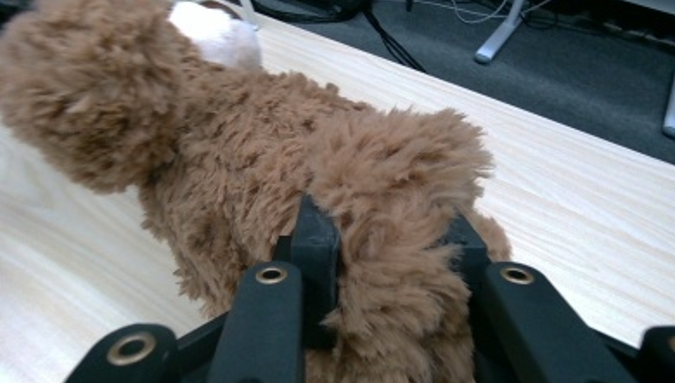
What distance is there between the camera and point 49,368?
238mm

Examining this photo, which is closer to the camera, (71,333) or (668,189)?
(71,333)

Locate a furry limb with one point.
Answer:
(392,243)

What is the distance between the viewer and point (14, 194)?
31.8cm

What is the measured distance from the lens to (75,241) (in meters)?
0.294

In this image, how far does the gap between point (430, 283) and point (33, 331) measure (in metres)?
0.292

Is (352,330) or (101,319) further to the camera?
(101,319)

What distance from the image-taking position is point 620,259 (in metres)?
0.311

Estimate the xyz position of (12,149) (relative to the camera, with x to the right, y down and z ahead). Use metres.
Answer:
(-0.304, -0.039, 0.350)

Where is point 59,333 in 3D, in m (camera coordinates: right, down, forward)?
(-0.187, 0.095, 0.252)

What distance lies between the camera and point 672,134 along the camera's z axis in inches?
53.66

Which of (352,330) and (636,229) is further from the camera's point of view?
(636,229)

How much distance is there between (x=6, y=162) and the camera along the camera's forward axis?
34.0 cm

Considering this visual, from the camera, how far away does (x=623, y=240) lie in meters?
0.323

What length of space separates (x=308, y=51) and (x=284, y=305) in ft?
1.509

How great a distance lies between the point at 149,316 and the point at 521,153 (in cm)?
36.4

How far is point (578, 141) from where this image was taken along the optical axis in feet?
1.310

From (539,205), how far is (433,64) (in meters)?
1.365
